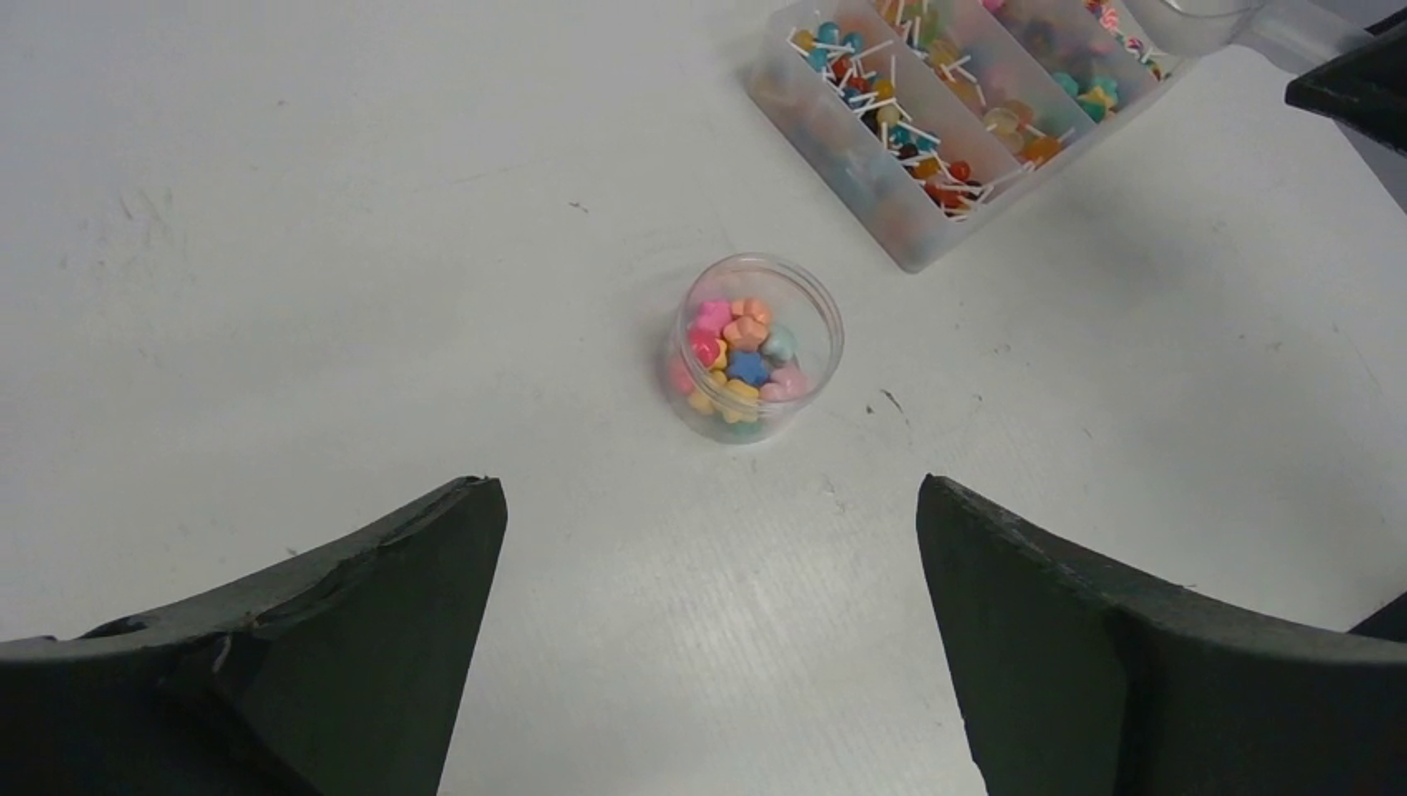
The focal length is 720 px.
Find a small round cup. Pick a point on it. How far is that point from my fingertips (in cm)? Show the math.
Where the fingertips would meet: pixel (705, 495), depth: about 14.9 cm
Small round cup: pixel (735, 415), depth: about 36.0 cm
Ahead = object depth - fingertip depth = 36.0 - 14.9 = 21.1 cm
Right of the fingertips: about 1.3 cm
Down from the fingertips: about -1.4 cm
Straight-line distance = sqrt(ahead^2 + right^2 + down^2) = sqrt(21.1^2 + 1.3^2 + (-1.4)^2) = 21.2 cm
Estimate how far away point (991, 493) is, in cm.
41.0
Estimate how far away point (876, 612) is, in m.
0.38
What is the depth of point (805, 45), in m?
0.45
